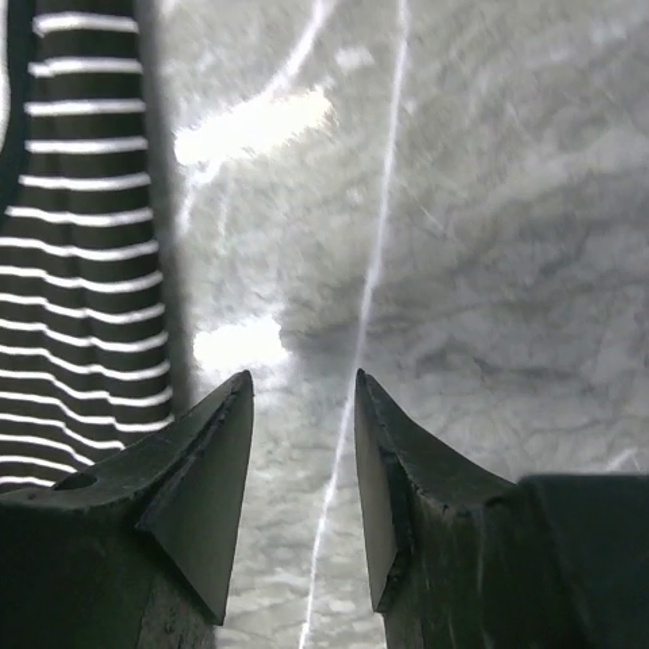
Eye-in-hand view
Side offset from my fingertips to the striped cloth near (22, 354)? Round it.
Left: 10 centimetres.
